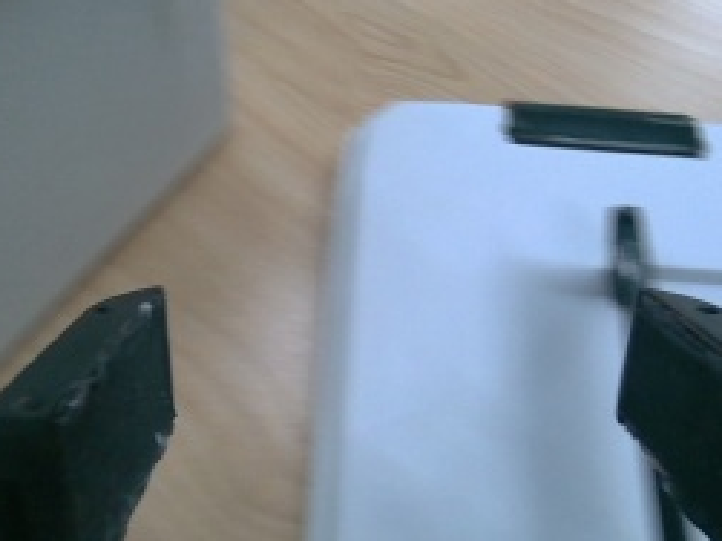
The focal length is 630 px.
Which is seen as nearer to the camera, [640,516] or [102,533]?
[102,533]

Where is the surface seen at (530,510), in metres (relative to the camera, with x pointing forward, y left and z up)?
(0.168, -0.046, -0.065)

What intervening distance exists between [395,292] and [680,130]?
12.1 cm

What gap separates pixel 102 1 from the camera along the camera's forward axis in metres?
0.154

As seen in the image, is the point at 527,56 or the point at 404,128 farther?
the point at 527,56

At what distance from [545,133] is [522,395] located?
95 mm

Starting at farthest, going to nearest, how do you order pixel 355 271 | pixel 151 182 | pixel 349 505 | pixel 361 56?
pixel 361 56, pixel 151 182, pixel 355 271, pixel 349 505

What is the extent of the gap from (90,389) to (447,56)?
23.7 centimetres

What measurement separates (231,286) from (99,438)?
146 millimetres

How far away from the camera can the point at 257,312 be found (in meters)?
0.212

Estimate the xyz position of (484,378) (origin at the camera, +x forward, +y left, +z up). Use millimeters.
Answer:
(183, -36, -32)

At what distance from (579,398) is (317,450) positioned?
79 millimetres

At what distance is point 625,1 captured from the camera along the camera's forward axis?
0.965 feet

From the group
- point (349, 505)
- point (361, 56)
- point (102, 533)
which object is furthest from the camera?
point (361, 56)

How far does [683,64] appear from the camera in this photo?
280mm

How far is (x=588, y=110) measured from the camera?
0.745 ft

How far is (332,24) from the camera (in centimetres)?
27.4

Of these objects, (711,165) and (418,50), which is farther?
(418,50)

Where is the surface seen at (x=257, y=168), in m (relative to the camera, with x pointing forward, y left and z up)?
(0.238, 0.040, 0.039)

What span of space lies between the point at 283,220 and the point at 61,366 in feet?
0.525

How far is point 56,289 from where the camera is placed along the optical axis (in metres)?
0.203

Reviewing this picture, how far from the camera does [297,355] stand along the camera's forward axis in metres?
0.207

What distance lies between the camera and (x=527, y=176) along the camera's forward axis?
21.3 centimetres
